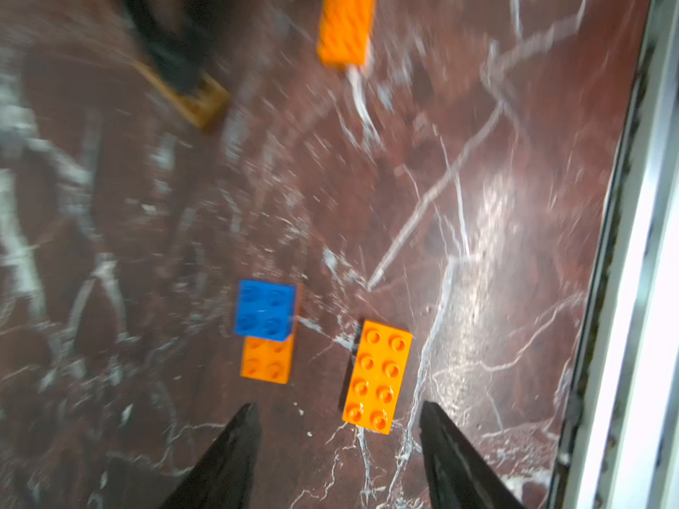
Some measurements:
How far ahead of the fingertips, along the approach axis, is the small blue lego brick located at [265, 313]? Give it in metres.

About 0.078 metres, forward only.

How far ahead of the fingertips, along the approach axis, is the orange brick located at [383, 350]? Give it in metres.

About 0.078 metres, forward only.

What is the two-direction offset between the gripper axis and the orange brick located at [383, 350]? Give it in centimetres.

Move 3.0 centimetres right and 5.0 centimetres down.

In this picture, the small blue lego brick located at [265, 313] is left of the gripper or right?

Left, I think.

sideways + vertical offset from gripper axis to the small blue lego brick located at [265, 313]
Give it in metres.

You'd move 0.045 metres left and 0.021 metres down.

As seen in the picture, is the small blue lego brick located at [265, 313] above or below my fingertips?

In the picture, the small blue lego brick located at [265, 313] is above the fingertips.

